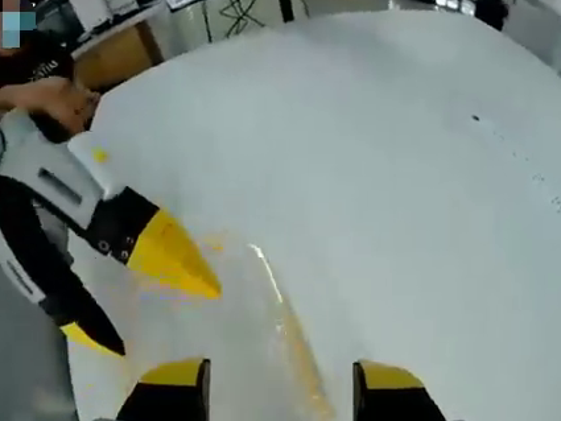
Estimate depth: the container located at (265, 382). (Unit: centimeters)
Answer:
18.1
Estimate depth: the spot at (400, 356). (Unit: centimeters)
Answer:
17.7
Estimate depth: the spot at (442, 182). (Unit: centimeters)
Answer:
26.0
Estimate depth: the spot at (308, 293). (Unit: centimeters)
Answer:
21.7
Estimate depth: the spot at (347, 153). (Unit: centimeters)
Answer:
29.8
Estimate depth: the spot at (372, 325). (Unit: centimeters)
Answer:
19.5
